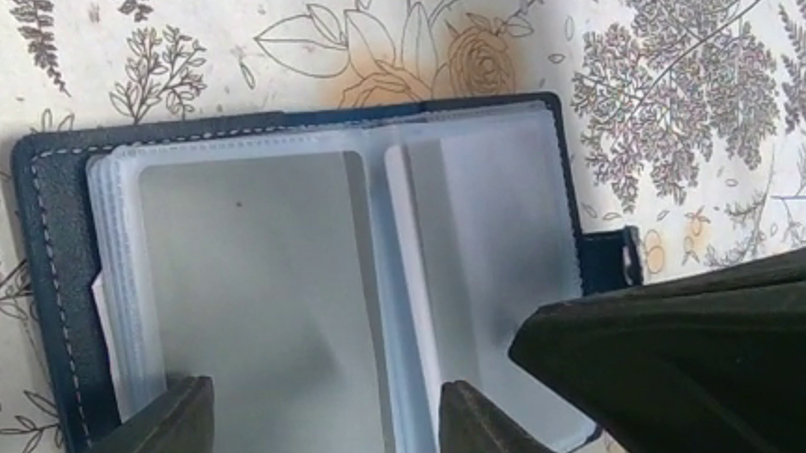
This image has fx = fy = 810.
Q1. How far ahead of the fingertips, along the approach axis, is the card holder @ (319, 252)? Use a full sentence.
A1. The gripper's remaining advance to be level with the card holder @ (319, 252) is 3.5 centimeters.

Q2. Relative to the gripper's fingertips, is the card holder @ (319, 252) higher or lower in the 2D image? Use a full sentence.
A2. The card holder @ (319, 252) is higher in the 2D image.

